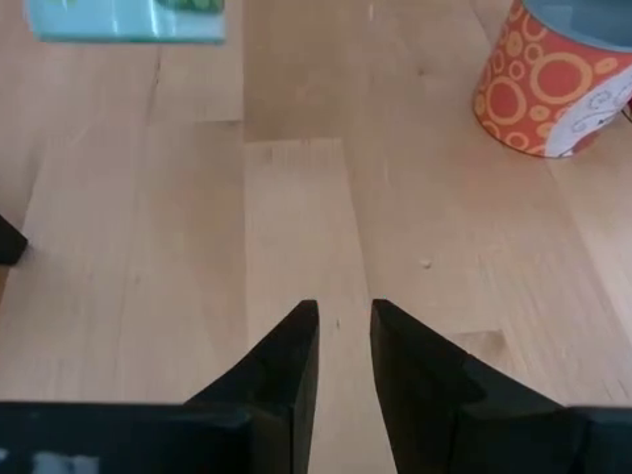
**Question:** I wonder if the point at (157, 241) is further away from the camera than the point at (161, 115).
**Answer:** No.

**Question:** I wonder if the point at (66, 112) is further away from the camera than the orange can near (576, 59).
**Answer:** Yes.

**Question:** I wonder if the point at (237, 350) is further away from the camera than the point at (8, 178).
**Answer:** No.

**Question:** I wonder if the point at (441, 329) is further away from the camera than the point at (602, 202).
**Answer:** No.

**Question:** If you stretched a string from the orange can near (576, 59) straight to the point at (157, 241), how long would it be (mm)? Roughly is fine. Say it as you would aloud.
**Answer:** One hundred seventy-six millimetres.

